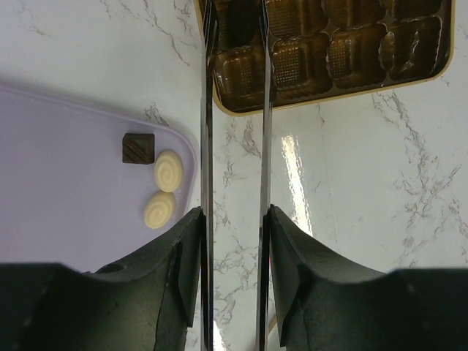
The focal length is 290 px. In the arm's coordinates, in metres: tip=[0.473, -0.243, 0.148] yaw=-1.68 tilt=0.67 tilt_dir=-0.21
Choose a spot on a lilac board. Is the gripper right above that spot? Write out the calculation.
Lilac board: at (74, 201)
Where the gripper would land: (225, 166)
Offset right in the image ≈ -0.146 m
Offset up in the image ≈ -0.029 m
Image right, in the arm's axes = (cos(yaw), sin(yaw)) = (cos(-1.68), sin(-1.68)) = (-0.109, -0.994)
Image up, in the arm's axes = (-sin(yaw), cos(yaw)) = (0.994, -0.109)
Move = offset right * image right + offset up * image up = -0.146 * (-0.109, -0.994) + (-0.029) * (0.994, -0.109) = (-0.013, 0.148) m
Goal = tip + move = (0.473, -0.243) + (-0.013, 0.148) = (0.460, -0.095) m
Length of the move = sqrt((-0.013)^2 + 0.148^2) = 0.149 m
Lined up (within 0.02 m)? 0.149 >= 0.02, so no
